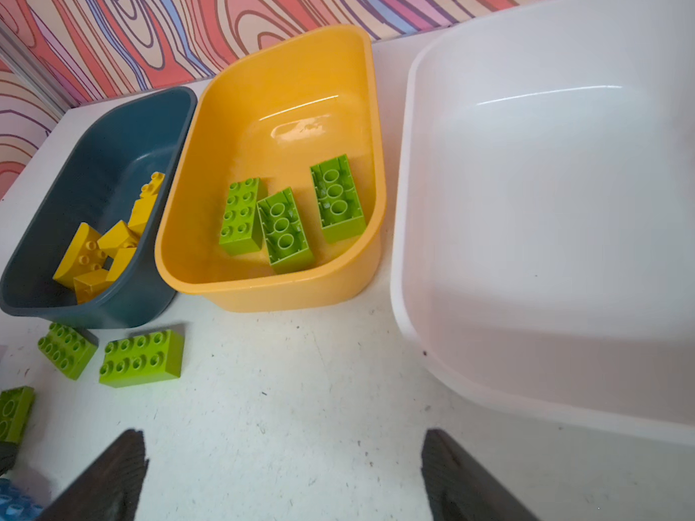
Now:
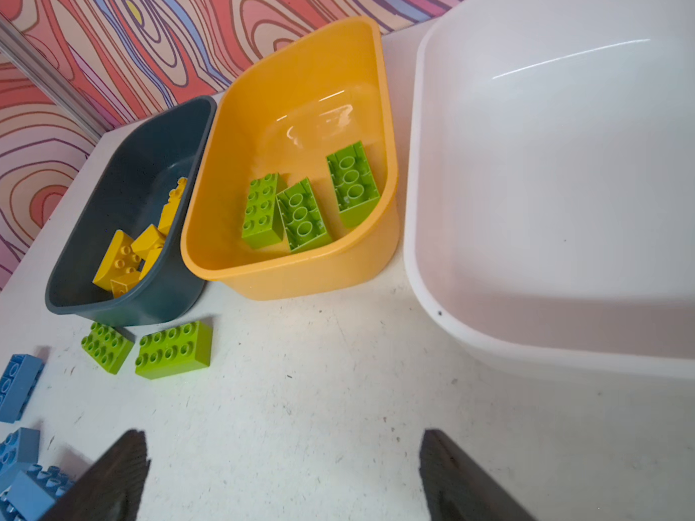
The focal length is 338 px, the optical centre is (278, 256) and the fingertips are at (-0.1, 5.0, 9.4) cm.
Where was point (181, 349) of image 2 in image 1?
[150, 359]
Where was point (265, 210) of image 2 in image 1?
[245, 217]
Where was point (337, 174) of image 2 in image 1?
[320, 187]
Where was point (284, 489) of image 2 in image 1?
[256, 511]
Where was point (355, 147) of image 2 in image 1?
[340, 160]
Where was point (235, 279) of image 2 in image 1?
[213, 294]
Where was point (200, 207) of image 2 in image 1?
[177, 209]
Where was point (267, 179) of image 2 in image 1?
[248, 184]
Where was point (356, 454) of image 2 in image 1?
[329, 478]
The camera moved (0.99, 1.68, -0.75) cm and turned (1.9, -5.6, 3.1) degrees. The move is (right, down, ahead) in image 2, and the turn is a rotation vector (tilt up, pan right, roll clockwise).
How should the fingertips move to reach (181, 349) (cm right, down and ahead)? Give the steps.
In image 1: (150, 359)
Lens distortion: small
Without the rotation = (150, 359) rotated by (-1.9, 5.6, -3.1) degrees = (191, 374)
Parallax in y = 374 - 349 = 25 px
Pixels from centre = 374 - 256 = 118 px
Depth = (focal length * move down - pixels from centre * move ahead) / parallax = (338 * 1.68 - 118 * (-0.75)) / 25 = (567.84 - (-88.5)) / 25 = 656.34 / 25 = 26.3 cm
Right of the camera ≈ -7.5 cm
Down from the camera ≈ 6.7 cm
Offset = (right, down, depth) - fingertips = (-7.5, 6.7, 26.3) - (-0.1, 5.0, 9.4) = (-7.4, 1.7, 16.9) cm
Between the fingers? no
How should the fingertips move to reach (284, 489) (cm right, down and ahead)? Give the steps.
In image 1: (256, 511)
Lens distortion: small
Without the rotation = (256, 511) rotated by (-1.9, 5.6, -3.1) degrees = (303, 529)
Parallax in y = 529 - 489 = 40 px
Pixels from centre = 529 - 256 = 273 px
Depth = (focal length * move down - pixels from centre * move ahead) / parallax = (338 * 1.68 - 273 * (-0.75)) / 40 = (567.84 - (-204.75)) / 40 = 772.59 / 40 = 19.3 cm
Right of the camera ≈ 0.4 cm
Down from the camera ≈ 12.5 cm
Offset = (right, down, depth) - fingertips = (0.4, 12.5, 19.3) - (-0.1, 5.0, 9.4) = (0.5, 7.5, 9.9) cm
Between the fingers? no
